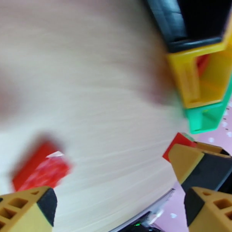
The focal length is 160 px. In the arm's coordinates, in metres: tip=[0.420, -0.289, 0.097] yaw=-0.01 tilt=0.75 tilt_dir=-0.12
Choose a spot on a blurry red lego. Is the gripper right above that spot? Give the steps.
Blurry red lego: at (41, 170)
Where the gripper would land: (59, 136)
Gap right in the image ≈ -0.031 m
Gap up in the image ≈ -0.014 m
Image right, in the arm's axes = (cos(yaw), sin(yaw)) = (cos(-0.01), sin(-0.01)) = (1.000, -0.010)
Image up, in the arm's axes = (-sin(yaw), cos(yaw)) = (0.010, 1.000)
Move = gap right * image right + gap up * image up = -0.031 * (1.000, -0.010) + (-0.014) * (0.010, 1.000) = (-0.031, -0.014) m
Target = tip + move = (0.420, -0.289) + (-0.031, -0.014) = (0.389, -0.303) m
Length of the move = sqrt((-0.031)^2 + (-0.014)^2) = 0.034 m
Lined up (within 0.02 m)? 0.034 >= 0.02, so no
